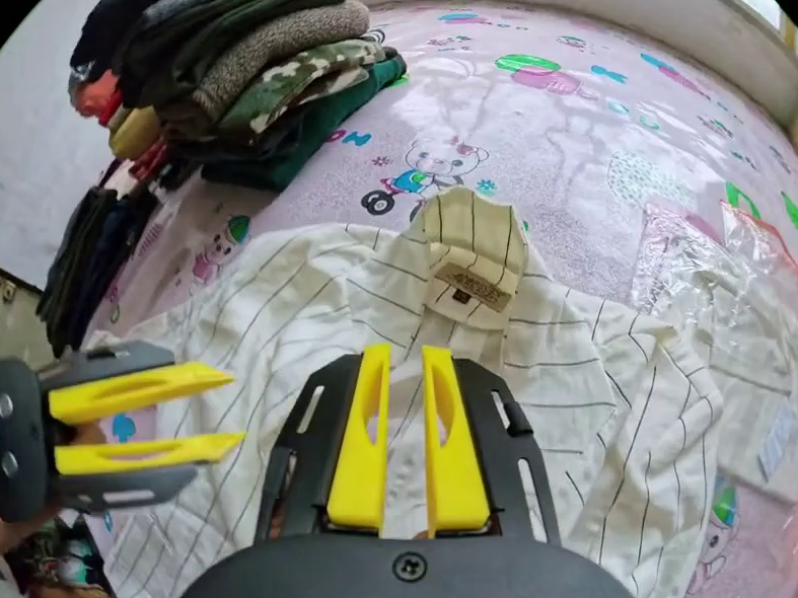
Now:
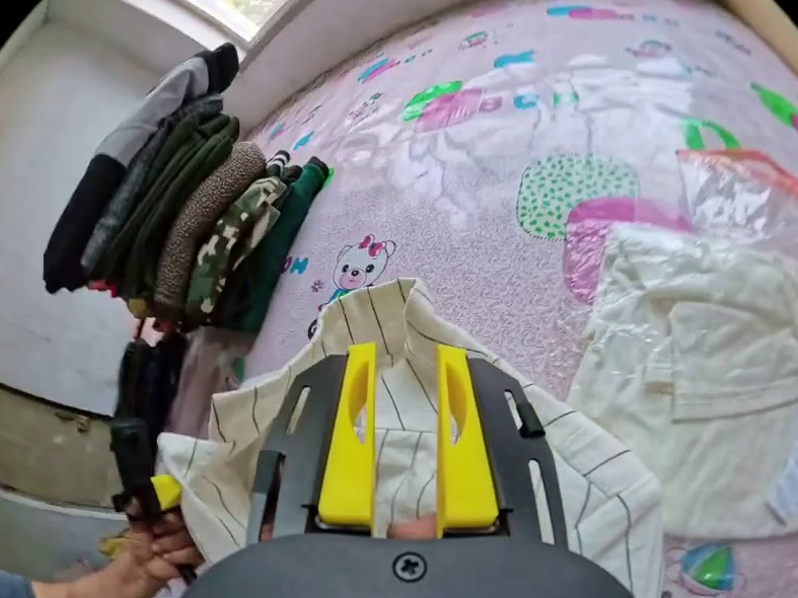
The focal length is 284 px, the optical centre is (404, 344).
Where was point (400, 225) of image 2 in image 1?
[492, 141]
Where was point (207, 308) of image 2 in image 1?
[259, 126]
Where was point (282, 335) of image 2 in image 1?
[320, 198]
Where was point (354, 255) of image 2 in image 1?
[436, 147]
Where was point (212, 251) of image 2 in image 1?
[289, 73]
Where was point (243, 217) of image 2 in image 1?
[339, 58]
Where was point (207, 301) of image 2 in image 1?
[263, 118]
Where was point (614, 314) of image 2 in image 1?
[680, 275]
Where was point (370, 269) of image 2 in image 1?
[458, 163]
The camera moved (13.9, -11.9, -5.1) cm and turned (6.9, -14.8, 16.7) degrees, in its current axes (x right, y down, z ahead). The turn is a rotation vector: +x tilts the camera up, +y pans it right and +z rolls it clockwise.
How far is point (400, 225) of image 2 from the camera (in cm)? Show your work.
Same point in image 1: (492, 141)
Lens distortion: too large to triangulate
Depth ≈ 39.3 cm
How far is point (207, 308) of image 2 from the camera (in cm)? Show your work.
Same point in image 1: (259, 126)
Lens distortion: too large to triangulate
Depth ≈ 37.4 cm
